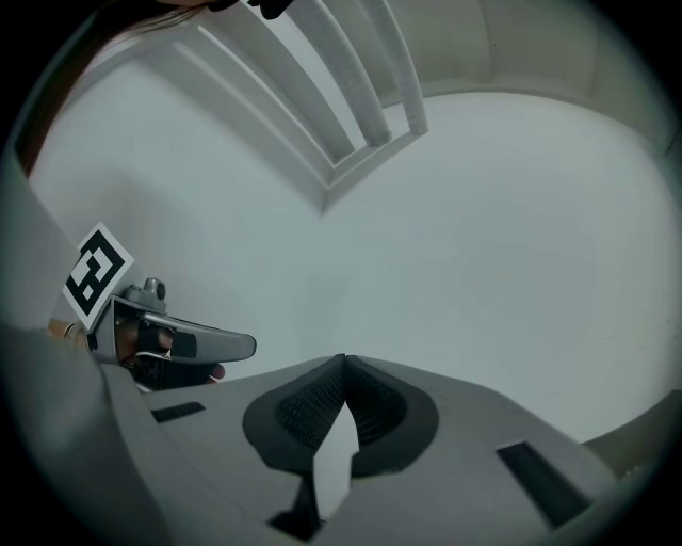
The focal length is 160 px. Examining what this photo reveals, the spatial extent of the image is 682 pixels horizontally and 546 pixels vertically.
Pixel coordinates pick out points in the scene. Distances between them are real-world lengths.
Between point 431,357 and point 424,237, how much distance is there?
39.4cm

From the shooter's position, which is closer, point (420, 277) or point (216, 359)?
point (216, 359)

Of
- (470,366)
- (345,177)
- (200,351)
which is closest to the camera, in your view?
(200,351)

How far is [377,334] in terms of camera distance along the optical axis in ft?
1.645

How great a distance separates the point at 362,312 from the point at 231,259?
18.18 inches

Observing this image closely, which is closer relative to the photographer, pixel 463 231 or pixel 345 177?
pixel 463 231

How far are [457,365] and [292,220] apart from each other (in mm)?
769

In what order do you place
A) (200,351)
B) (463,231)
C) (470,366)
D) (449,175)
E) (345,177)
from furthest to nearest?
1. (345,177)
2. (449,175)
3. (463,231)
4. (470,366)
5. (200,351)

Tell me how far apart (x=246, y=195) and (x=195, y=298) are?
344 millimetres

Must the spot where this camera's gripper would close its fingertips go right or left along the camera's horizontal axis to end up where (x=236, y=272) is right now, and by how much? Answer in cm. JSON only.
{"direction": "left", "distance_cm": 33.3}

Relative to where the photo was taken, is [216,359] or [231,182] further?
[231,182]

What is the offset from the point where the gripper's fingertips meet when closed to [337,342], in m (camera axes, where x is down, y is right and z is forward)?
(0.195, -0.015, 0.449)

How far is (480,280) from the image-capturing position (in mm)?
403

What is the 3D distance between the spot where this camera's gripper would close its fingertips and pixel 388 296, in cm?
44.6

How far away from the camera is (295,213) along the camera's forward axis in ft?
2.120

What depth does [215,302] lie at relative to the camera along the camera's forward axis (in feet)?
1.318

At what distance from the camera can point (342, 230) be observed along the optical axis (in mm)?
700

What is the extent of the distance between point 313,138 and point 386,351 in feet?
3.400

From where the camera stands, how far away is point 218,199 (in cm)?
36.6

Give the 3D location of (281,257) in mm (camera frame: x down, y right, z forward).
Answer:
(-65, -242, 608)

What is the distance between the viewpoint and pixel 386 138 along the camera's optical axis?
73.6cm

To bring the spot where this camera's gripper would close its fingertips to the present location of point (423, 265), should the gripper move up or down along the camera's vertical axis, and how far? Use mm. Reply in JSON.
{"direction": "up", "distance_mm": 83}

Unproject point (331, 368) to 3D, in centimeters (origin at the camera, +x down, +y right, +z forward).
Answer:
(5.5, -0.7, 8.5)

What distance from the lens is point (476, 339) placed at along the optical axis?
1.189 ft

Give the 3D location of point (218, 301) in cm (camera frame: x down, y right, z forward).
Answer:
(8.2, -37.5, 41.2)

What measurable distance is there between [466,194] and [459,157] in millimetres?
234

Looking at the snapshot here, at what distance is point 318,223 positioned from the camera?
0.790m
